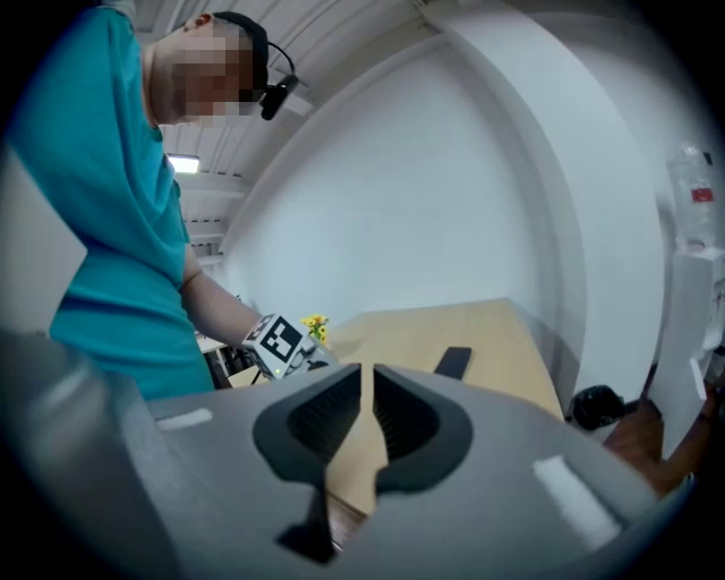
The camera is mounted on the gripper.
[request] How far do you reckon the spot at pixel (270, 318) is from the spot at pixel (301, 293) (m)?
[reply] 1.664
[request] Give the depth of the spot at pixel (246, 142) relative to the camera. Measure in m.
[reply] 1.489
[request] Find the difference in distance from the camera, the spot at pixel (286, 266) versus the spot at pixel (270, 318). Measure in m.
[reply] 1.658
[request] Does the spot at pixel (301, 293) sit beyond the 3 m mark from the camera?
[reply] no
[request] how much deeper in the frame is the spot at pixel (403, 193) than the spot at pixel (477, 258)
Measure in m.
[reply] 0.162
[request] Guess how far the spot at pixel (468, 290) is from the lens. Measure in m.
[reply] 0.877
[request] Let me check the distance from the spot at pixel (403, 193) to the spot at pixel (286, 266). Measure in m.
[reply] 1.511
